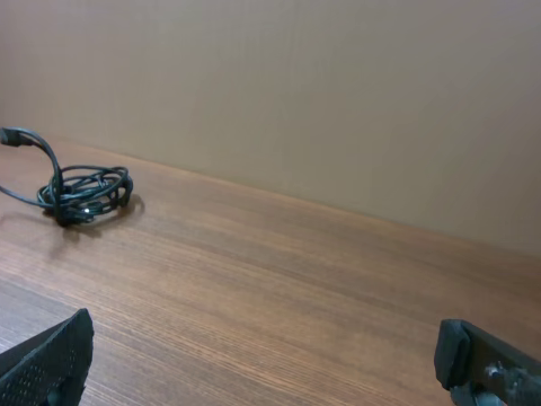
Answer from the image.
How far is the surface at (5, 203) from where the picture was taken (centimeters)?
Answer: 51.2 centimeters from the camera.
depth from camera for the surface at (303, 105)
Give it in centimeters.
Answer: Roughly 60.0 centimeters from the viewpoint.
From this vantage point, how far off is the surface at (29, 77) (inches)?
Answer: That's 30.2 inches.
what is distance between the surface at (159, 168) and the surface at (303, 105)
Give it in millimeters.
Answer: Roughly 303 millimeters.
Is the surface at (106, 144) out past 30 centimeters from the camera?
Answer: yep
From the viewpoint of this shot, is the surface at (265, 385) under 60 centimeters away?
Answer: yep
